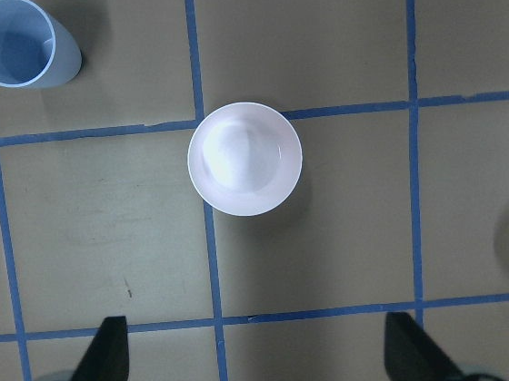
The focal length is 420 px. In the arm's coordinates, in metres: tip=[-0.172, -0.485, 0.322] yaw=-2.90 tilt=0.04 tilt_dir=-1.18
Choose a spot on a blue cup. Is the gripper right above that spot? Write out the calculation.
Blue cup: pixel (19, 47)
Spot straight below the gripper: (235, 202)
Gap right in the image: about -0.227 m
Gap up in the image: about 0.172 m
Image right, in the arm's axes = (cos(yaw), sin(yaw)) = (cos(-2.90), sin(-2.90)) = (-0.971, -0.239)
Image up, in the arm's axes = (-sin(yaw), cos(yaw)) = (0.239, -0.971)
Move = gap right * image right + gap up * image up = -0.227 * (-0.971, -0.239) + 0.172 * (0.239, -0.971) = (0.262, -0.113) m
Target = tip + move = (-0.172, -0.485) + (0.262, -0.113) = (0.090, -0.598) m
Length of the move = sqrt(0.262^2 + (-0.113)^2) = 0.285 m
Lined up (within 0.02 m)? 0.285 >= 0.02, so no
